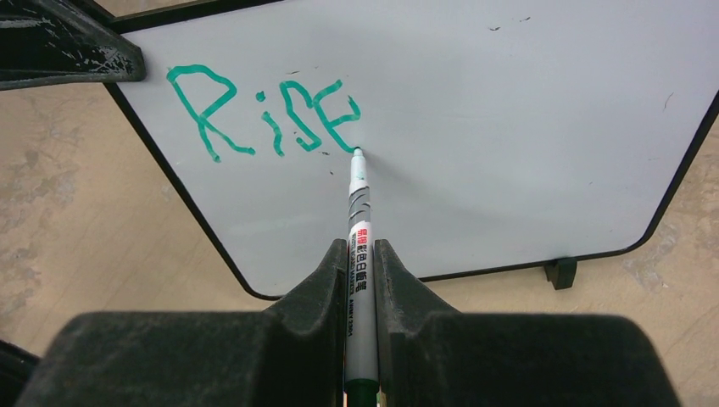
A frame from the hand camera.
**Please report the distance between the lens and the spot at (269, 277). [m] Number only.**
0.275

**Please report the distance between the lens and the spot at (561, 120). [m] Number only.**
0.192

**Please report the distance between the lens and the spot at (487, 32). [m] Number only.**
0.161

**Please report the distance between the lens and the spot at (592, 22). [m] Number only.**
0.159

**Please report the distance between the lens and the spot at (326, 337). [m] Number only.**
0.064

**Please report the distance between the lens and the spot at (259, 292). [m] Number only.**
0.286

